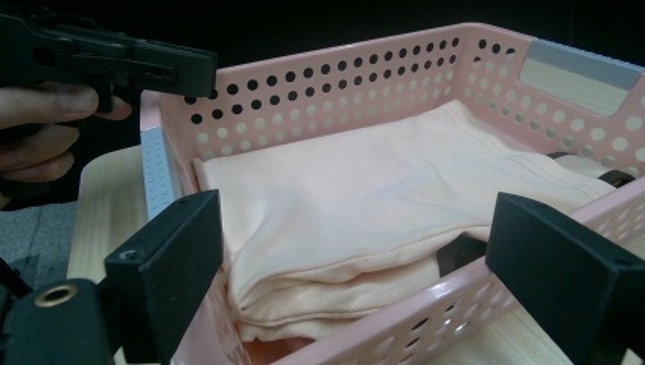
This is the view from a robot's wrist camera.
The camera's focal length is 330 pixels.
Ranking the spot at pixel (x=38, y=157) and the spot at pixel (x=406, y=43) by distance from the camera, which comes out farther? The spot at pixel (x=406, y=43).
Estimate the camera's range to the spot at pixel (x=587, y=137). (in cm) 24 centimetres.
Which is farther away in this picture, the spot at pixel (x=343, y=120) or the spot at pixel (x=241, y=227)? The spot at pixel (x=343, y=120).
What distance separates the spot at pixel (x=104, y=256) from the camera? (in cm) 22 centimetres.
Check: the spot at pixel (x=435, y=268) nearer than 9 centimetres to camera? No.
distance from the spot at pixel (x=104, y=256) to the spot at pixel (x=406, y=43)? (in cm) 28 centimetres.
